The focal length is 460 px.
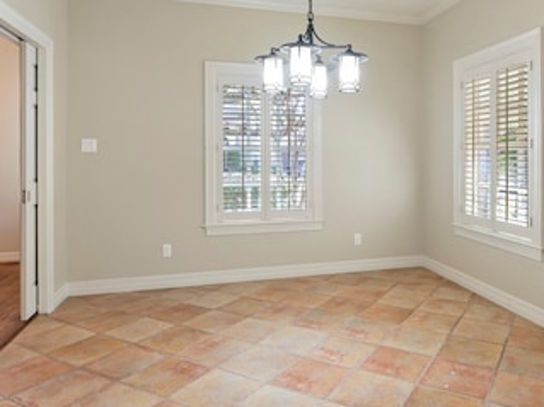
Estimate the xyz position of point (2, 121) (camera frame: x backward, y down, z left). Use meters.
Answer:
(-6.01, -1.04, 3.17)

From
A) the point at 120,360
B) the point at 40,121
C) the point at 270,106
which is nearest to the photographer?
the point at 120,360

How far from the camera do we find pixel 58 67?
13.9 feet

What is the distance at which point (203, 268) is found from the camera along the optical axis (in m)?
4.86

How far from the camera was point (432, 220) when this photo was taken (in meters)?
5.03

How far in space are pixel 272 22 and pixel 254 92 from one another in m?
0.75

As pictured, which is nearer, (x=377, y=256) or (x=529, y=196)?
(x=529, y=196)

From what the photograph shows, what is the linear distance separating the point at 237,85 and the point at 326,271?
2190mm

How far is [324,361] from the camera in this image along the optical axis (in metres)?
3.07

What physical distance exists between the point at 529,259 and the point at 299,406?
7.06 ft

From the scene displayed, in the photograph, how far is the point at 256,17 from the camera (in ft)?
15.2

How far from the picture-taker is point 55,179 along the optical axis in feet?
14.0

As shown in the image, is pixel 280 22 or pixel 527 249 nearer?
pixel 527 249

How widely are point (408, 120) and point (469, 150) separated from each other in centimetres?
103

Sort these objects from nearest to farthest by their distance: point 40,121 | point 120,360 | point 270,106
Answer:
point 120,360 → point 40,121 → point 270,106

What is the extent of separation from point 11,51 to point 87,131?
2316 mm

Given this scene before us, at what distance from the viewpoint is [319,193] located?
496 cm

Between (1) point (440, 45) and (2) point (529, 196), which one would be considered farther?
(1) point (440, 45)

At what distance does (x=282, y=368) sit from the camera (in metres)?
3.01

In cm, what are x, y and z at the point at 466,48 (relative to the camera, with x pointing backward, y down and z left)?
(-412, -152, -190)

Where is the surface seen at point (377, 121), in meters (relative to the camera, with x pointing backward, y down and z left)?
(-5.01, -0.93, -1.21)

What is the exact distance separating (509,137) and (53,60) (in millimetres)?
3912

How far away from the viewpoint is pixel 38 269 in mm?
4191
